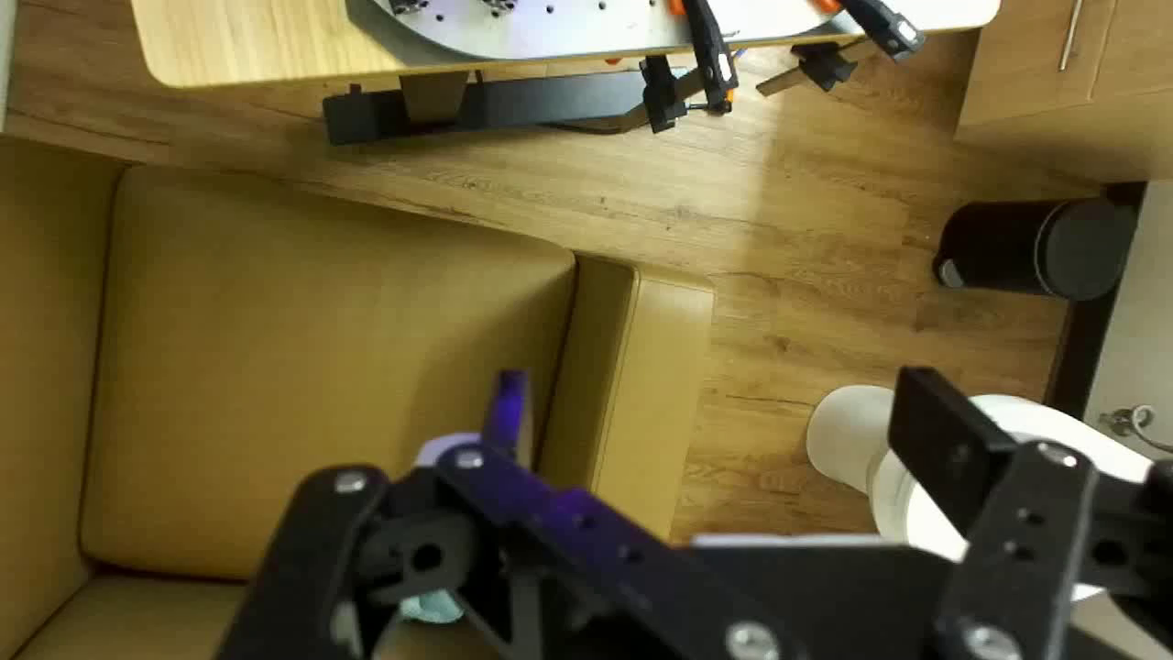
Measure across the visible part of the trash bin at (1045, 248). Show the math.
Real size ~ 18.7 cm
Edges: (1029, 292), (1039, 201)
Size in pixels = sqrt((1039 - 1029)**2 + (292 - 201)**2) = 92 px
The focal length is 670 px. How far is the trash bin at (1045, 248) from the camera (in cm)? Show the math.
Depth = focal length * real size / size in pixels = 670 * 18.7 / 92 = 136.2 cm
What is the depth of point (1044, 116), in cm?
128.0
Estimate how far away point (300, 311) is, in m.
0.827
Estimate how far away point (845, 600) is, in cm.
8.6
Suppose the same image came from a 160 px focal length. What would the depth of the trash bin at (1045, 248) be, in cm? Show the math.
Depth = focal length * real size / size in pixels = 160 * 18.7 / 92 = 32.5 cm
